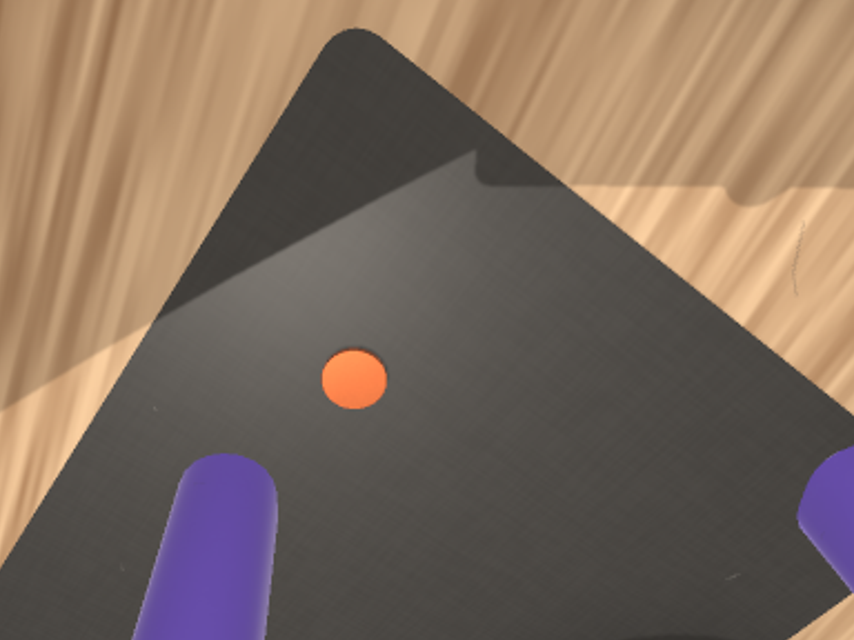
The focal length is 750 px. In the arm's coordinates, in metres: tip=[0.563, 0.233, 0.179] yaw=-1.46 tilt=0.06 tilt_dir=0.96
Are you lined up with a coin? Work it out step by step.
Coin: at (354, 378)
Going straight down, the gripper lands at: (467, 271)
Gap right in the picture ≈ -0.029 m
Gap up in the picture ≈ -0.030 m
Picture right, in the arm's axes = (cos(yaw), sin(yaw)) = (cos(-1.46), sin(-1.46)) = (0.111, -0.994)
Picture up, in the arm's axes = (-sin(yaw), cos(yaw)) = (0.994, 0.111)
Move = gap right × picture right + gap up × picture up = -0.029 × (0.111, -0.994) + (-0.030) × (0.994, 0.111) = (-0.033, 0.025) m
Target = tip + move = (0.563, 0.233) + (-0.033, 0.025) = (0.530, 0.258) m
Length of the move = √((-0.033)² + 0.025²) = 0.041 m
Lined up (within 0.02 m)? 0.041 ≥ 0.02, so no
